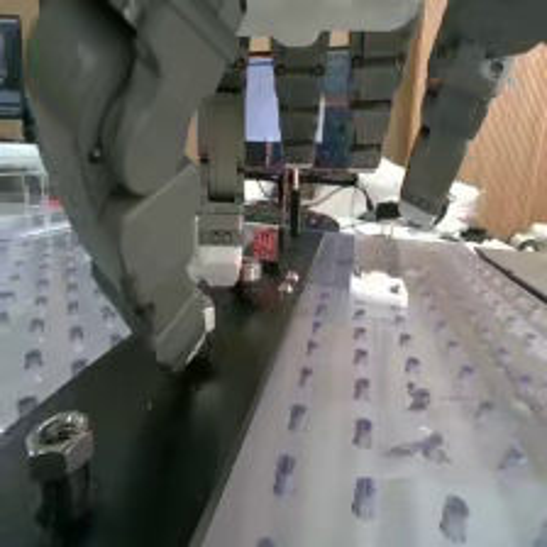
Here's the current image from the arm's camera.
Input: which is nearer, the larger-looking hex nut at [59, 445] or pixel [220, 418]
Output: the larger-looking hex nut at [59, 445]
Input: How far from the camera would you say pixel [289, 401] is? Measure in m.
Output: 0.133 m, roughly.
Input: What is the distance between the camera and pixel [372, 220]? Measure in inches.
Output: It's roughly 40.6 in from the lens.
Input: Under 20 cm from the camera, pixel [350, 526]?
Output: Yes.
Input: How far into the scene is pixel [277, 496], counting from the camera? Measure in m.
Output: Maybe 0.095 m.
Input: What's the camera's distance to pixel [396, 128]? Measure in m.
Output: Close to 2.599 m.
